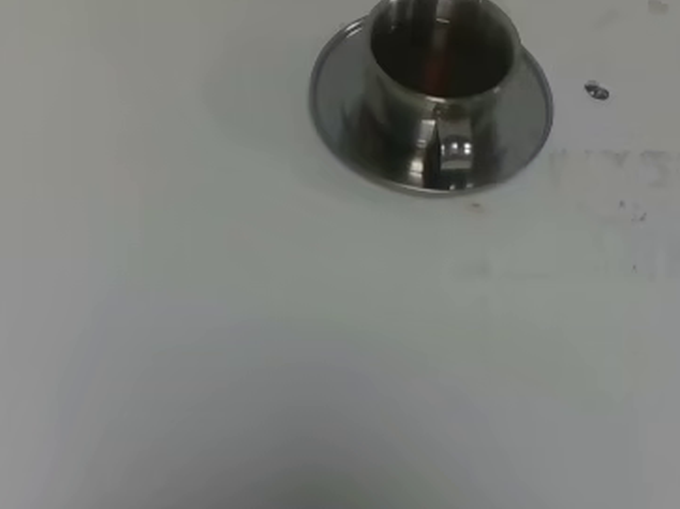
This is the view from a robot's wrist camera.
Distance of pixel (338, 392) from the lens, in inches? approximately 15.0 inches
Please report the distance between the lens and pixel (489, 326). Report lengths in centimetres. approximately 39.8 centimetres
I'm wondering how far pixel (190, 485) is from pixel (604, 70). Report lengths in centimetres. approximately 24.1 centimetres
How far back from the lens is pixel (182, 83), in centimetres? approximately 45.1 centimetres
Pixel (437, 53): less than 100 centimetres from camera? yep
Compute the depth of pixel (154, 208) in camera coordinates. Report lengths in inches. approximately 16.4 inches
